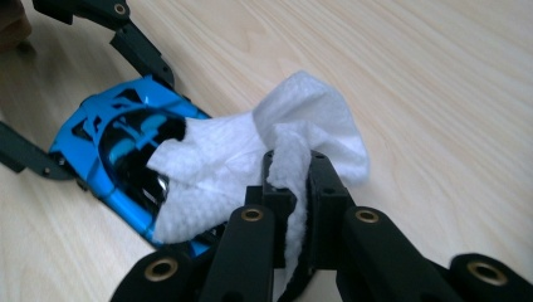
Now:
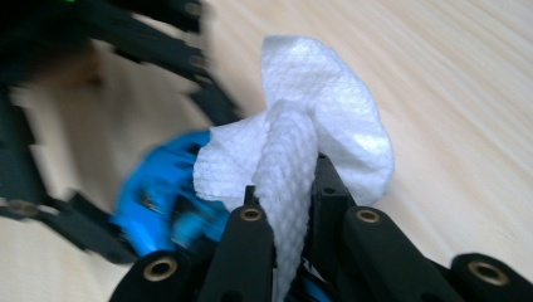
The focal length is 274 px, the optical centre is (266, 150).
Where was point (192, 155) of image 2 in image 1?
[127, 98]
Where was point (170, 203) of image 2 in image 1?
[106, 133]
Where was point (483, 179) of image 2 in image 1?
[369, 107]
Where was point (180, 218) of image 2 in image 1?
[117, 143]
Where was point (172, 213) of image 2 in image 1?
[108, 140]
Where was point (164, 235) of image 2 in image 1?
[101, 160]
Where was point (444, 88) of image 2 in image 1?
[341, 44]
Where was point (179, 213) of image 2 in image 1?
[113, 140]
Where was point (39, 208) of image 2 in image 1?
moved
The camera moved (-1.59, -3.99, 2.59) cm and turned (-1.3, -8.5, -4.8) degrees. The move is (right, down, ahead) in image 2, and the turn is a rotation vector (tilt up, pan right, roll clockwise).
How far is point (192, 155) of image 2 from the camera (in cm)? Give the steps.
Same point in image 1: (127, 98)
Lens distortion: small
With the camera's turn undone = (127, 98) rotated by (1.3, 8.5, 4.8) degrees = (179, 86)
Disparity in y = 86 - 155 = -69 px
Pixels from centre = 86 - 150 = -64 px
Depth = (focal length × move down - pixels from centre × move ahead) / disparity = (274 × (-3.99) - (-64) × 2.59) / (-69) = (-1093.26 - (-165.76)) / (-69) = -927.5 / (-69) = 13.4 cm
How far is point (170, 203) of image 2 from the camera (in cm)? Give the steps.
Same point in image 1: (106, 133)
Lens distortion: small
With the camera's turn undone = (106, 133) rotated by (1.3, 8.5, 4.8) degrees = (158, 117)
Disparity in y = 117 - 203 = -86 px
Pixels from centre = 117 - 150 = -33 px
Depth = (focal length × move down - pixels from centre × move ahead) / disparity = (274 × (-3.99) - (-33) × 2.59) / (-86) = (-1093.26 - (-85.47)) / (-86) = -1007.79 / (-86) = 11.7 cm
